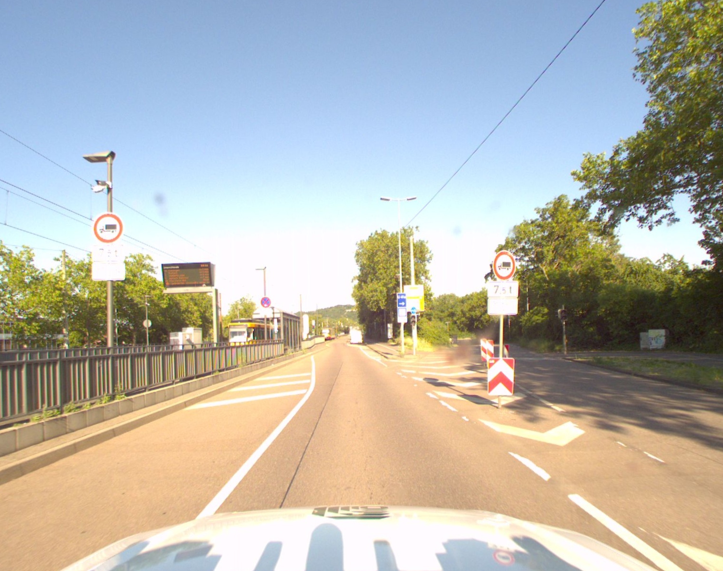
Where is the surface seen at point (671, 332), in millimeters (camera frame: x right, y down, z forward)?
(19595, 3023, 30159)

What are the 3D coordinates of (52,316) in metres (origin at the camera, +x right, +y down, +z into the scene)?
(-32.45, 3.28, 47.17)

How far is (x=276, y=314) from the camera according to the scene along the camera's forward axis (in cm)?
2752

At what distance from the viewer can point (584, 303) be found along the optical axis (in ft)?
117

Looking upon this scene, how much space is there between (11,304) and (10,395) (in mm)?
42781

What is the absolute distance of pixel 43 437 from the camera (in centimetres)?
598

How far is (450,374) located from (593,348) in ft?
66.4

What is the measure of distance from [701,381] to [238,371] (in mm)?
14353

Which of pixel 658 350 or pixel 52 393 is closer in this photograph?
pixel 52 393

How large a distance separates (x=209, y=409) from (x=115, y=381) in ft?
8.20

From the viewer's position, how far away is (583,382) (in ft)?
49.6

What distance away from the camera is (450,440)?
6.85 metres

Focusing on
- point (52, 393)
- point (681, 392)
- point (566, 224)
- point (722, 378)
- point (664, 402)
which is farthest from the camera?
point (566, 224)

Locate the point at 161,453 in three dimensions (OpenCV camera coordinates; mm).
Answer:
(-2825, 2339, 6230)

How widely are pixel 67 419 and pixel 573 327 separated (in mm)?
36270

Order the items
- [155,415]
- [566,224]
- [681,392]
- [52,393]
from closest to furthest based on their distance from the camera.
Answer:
[52,393] → [155,415] → [681,392] → [566,224]

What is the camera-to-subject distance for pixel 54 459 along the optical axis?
5.52m

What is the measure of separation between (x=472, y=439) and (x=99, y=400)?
20.8 ft

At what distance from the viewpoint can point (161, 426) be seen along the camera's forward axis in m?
8.22

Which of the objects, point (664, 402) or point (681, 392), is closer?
point (664, 402)

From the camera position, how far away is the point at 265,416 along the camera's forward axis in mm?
9160

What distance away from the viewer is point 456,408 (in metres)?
10.0
